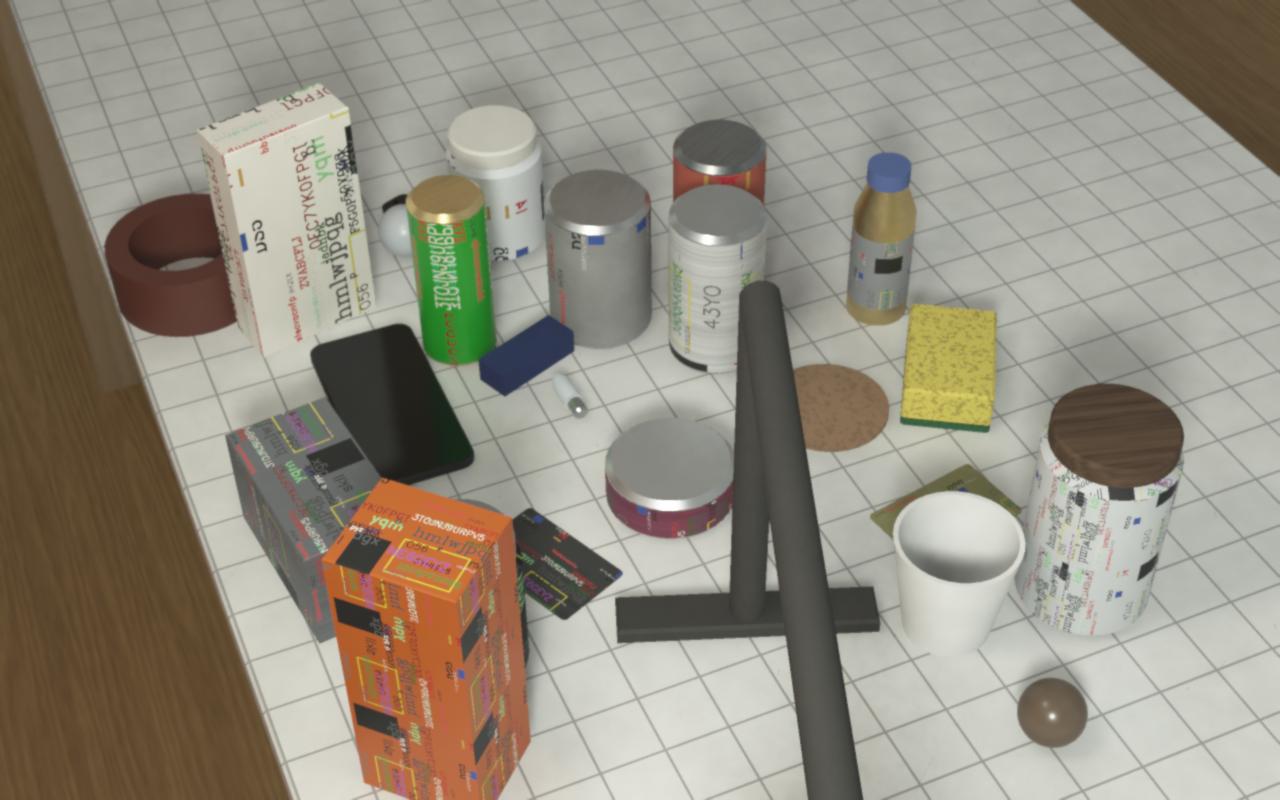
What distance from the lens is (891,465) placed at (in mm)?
1227

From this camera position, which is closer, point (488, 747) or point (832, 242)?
point (488, 747)

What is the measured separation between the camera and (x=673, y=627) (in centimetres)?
111.0

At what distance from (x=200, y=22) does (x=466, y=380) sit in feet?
1.826

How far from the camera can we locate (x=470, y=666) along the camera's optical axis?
93.6 centimetres

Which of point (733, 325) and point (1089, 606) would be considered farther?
point (733, 325)

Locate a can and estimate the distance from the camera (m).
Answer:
[712,272], 1.230 m

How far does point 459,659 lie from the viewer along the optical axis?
3.030 ft

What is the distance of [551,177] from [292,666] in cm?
51.8

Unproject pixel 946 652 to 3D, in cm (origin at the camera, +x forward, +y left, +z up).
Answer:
(110.2, -18.4, -15.2)

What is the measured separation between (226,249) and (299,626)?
0.296m

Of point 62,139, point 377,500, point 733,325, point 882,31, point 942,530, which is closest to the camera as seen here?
point 377,500

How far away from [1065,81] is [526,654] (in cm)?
76.7

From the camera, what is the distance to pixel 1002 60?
62.68 inches

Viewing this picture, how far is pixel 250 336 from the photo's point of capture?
131.9 centimetres

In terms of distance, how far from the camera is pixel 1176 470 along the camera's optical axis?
1.044m

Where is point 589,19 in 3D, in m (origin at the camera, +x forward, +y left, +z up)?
(1.650, 0.045, 0.342)

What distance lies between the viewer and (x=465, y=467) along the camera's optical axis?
1227 millimetres

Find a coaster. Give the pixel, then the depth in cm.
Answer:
(839,407), 126.4 cm
